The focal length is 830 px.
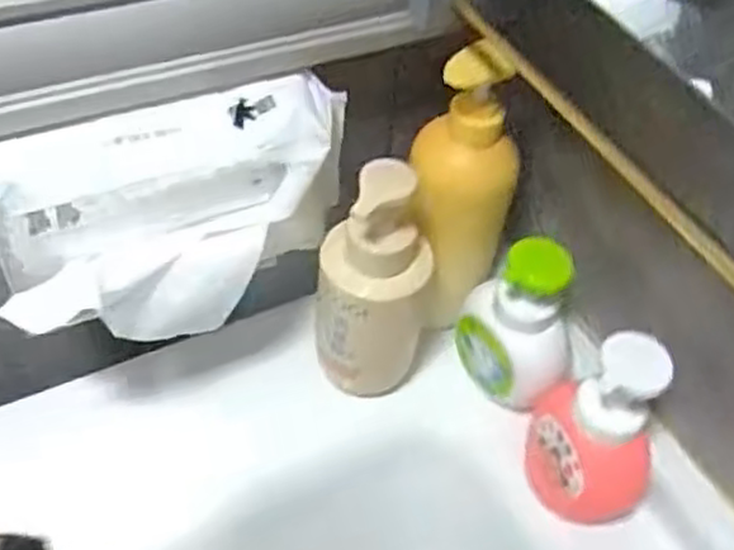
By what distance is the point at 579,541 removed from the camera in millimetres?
591

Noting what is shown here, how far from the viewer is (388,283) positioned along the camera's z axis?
1.808ft

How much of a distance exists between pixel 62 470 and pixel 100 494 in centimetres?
3.3

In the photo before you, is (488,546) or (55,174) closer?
(55,174)

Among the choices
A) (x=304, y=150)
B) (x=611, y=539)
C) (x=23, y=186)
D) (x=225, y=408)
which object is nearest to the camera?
(x=23, y=186)

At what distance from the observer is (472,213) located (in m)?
0.590

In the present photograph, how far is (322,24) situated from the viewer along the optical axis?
531mm

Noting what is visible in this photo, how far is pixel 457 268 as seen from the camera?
612 millimetres

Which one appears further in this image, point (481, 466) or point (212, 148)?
point (481, 466)

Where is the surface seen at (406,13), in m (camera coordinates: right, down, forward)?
(0.026, -0.173, 0.547)

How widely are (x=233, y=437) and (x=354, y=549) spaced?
0.124 metres

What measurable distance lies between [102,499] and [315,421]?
167 millimetres

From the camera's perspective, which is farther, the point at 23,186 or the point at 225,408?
the point at 225,408

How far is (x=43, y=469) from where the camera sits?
0.609m

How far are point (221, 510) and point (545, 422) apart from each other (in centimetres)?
25.2

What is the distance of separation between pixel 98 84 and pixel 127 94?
1.8 cm

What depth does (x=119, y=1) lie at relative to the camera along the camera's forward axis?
462mm

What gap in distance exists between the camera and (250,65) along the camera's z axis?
0.526 m

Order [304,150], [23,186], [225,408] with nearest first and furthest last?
[23,186] → [304,150] → [225,408]

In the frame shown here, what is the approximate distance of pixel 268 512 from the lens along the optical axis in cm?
62.9

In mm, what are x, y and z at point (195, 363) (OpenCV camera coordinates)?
(-134, 69, 650)

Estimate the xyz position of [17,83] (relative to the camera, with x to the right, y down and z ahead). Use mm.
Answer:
(-195, -107, 464)

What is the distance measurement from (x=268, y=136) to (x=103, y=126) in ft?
0.322
